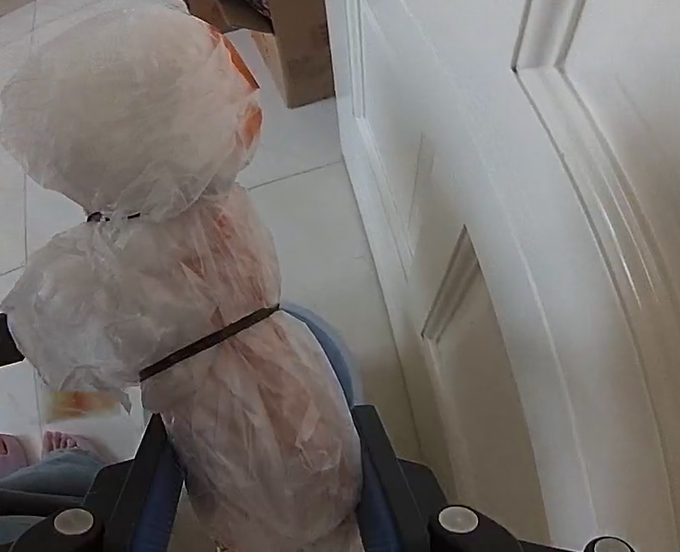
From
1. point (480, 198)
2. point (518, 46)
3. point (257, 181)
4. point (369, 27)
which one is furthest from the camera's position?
point (257, 181)

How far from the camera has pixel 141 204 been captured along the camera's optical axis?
94 mm

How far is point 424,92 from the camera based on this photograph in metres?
0.357

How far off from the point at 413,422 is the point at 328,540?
2.463 ft

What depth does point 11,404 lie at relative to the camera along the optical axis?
83.9cm

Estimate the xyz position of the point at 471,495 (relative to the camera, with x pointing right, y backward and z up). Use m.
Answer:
(0.144, -0.511, -0.227)

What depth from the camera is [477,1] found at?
21.8 centimetres

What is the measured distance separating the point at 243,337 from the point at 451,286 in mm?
346

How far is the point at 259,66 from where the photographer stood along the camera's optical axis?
43.43 inches

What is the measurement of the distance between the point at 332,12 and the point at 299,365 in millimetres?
633

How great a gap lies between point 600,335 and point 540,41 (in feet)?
0.376

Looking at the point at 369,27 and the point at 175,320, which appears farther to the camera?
the point at 369,27

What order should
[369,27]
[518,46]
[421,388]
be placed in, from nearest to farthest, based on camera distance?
[518,46], [369,27], [421,388]

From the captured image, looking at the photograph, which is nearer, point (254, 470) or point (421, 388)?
point (254, 470)

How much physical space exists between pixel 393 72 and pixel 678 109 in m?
0.338

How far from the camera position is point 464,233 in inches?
14.13

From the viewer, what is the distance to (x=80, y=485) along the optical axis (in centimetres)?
62.7

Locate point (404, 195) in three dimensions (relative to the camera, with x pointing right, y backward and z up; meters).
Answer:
(0.068, -0.545, 0.083)

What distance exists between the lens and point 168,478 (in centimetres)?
9.6

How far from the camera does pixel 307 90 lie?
1006mm

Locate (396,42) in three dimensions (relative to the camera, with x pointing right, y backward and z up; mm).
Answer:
(49, -384, 181)

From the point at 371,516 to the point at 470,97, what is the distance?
234 millimetres
